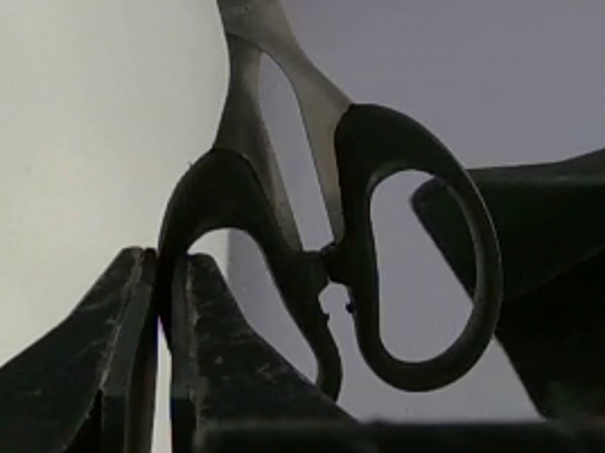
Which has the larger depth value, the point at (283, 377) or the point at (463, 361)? point at (463, 361)
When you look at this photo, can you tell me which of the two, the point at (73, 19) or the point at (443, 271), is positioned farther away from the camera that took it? point at (443, 271)
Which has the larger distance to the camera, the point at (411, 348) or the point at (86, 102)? point at (411, 348)
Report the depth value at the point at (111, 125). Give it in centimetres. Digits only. 57.3
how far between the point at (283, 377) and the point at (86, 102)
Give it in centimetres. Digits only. 46.8
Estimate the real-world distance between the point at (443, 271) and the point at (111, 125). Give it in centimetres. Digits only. 45.4
